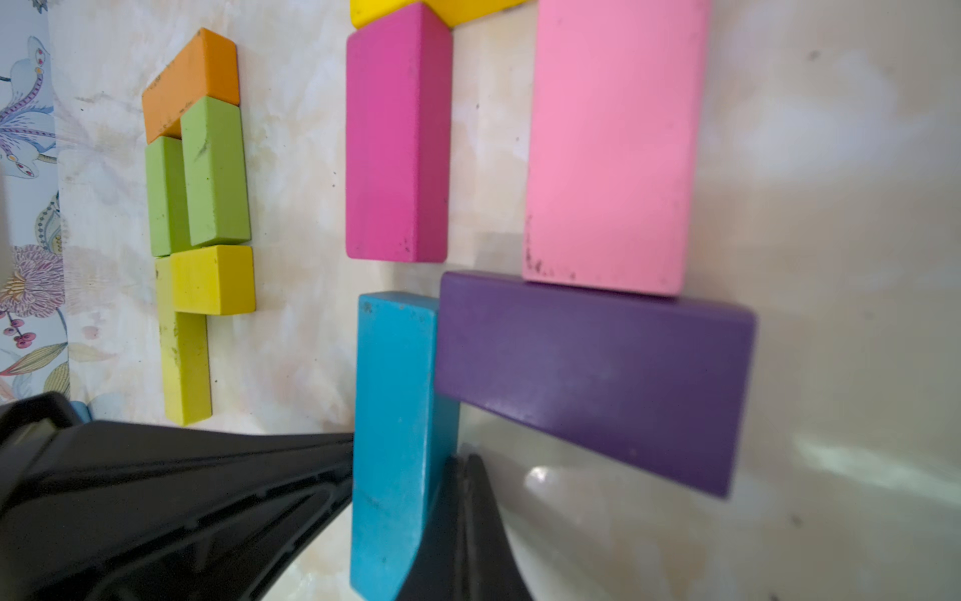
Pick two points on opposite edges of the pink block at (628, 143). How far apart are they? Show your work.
Actual size ≈ 2.8 cm
Edges: (531, 137), (695, 148)
Apparent size = √((695 - 531)² + (148 - 137)²) = 164 px
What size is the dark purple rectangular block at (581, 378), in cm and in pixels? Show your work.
Actual size ≈ 5.9 cm
Edges: (436, 356), (743, 403)
Apparent size = √((743 - 436)² + (403 - 356)²) = 311 px
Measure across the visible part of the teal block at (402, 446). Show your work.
Actual size ≈ 3.0 cm
Edges: (354, 445), (455, 449)
Apparent size = √((455 - 354)² + (449 - 445)²) = 101 px
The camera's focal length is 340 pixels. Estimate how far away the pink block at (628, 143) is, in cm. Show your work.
Distance = focal length × actual size / apparent size = 340 × 2.8 / 164 = 5.8 cm
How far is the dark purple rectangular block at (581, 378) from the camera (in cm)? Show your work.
Distance = focal length × actual size / apparent size = 340 × 5.9 / 311 = 6.5 cm
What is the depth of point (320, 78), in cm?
13.0
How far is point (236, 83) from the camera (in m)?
0.161
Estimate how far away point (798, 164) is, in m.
0.059
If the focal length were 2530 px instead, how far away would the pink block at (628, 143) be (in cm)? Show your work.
Distance = focal length × actual size / apparent size = 2530 × 2.8 / 164 = 43.2 cm
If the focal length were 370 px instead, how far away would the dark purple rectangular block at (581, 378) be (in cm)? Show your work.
Distance = focal length × actual size / apparent size = 370 × 5.9 / 311 = 7.0 cm
